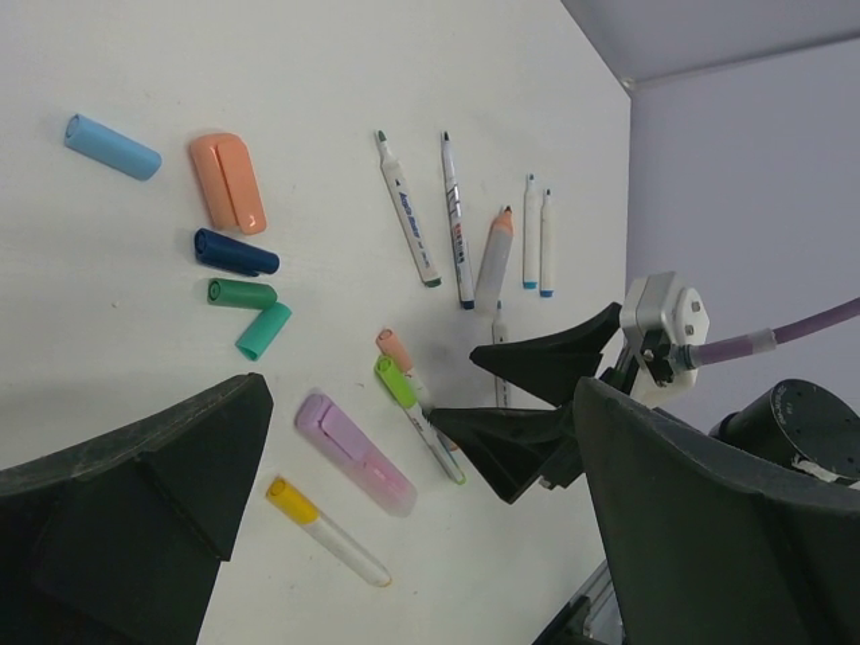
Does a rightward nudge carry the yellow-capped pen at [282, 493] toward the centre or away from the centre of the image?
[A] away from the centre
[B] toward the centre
[B]
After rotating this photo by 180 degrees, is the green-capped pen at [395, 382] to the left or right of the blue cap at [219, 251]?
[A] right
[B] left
[B]
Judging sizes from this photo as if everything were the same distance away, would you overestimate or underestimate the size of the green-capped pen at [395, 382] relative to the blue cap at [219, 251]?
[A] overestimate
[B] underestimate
[B]
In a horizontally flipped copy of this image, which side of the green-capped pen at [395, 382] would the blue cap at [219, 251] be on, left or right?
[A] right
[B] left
[A]
